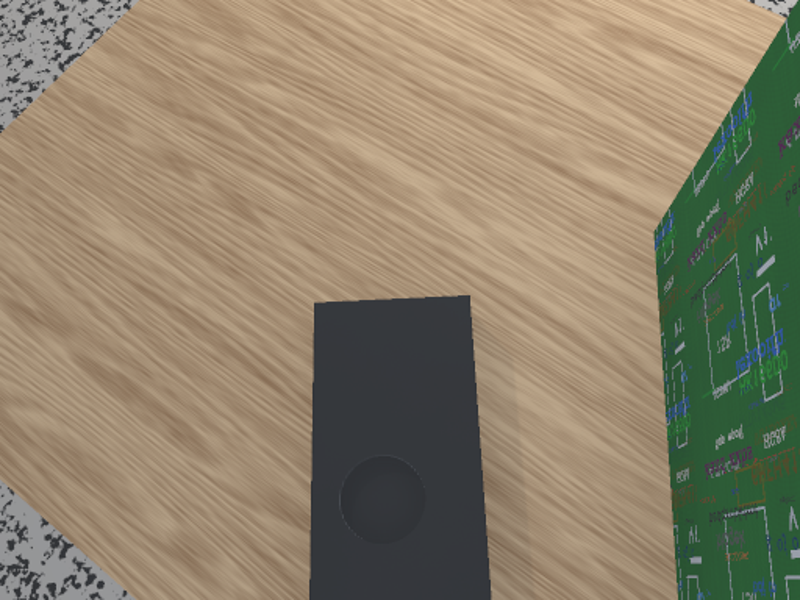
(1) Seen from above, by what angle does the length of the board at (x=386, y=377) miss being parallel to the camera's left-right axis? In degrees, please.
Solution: 88
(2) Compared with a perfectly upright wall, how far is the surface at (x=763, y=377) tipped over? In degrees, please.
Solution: 0
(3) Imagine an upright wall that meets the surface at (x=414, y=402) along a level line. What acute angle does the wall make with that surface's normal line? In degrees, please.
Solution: 0
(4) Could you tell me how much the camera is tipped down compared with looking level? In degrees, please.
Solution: 68
